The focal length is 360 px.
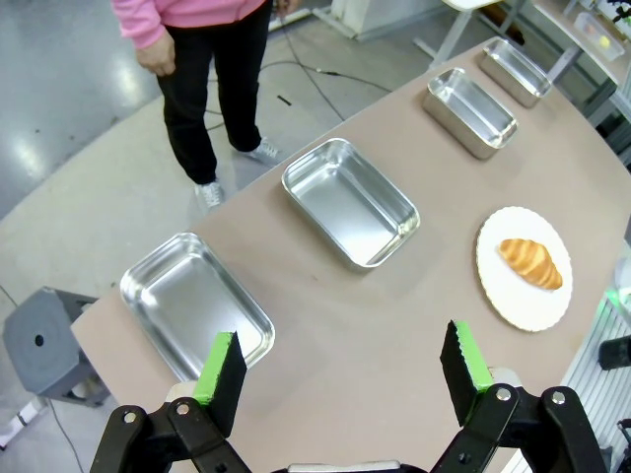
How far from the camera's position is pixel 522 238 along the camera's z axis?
0.563 m

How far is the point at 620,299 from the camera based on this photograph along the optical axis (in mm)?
717

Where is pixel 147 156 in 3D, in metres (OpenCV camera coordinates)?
(-0.802, -0.409, 1.548)

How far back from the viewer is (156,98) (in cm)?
165.8

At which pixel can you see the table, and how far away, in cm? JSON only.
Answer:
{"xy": [394, 315], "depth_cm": 49.3}

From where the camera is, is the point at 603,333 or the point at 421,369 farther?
the point at 603,333

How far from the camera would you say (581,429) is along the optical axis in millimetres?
68

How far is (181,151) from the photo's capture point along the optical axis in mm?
1211

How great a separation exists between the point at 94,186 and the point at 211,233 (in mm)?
1342

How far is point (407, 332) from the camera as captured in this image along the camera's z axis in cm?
48.7

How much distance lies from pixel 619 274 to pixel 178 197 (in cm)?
167.3

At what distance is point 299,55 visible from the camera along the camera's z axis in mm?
1864

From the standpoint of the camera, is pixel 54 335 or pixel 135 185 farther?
pixel 135 185

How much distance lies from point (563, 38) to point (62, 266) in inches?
154.29

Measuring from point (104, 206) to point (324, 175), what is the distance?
132.4 centimetres

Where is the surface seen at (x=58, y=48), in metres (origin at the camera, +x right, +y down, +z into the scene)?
(-1.746, -1.313, 1.715)

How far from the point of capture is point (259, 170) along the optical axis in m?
1.579

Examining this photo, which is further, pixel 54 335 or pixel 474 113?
pixel 54 335
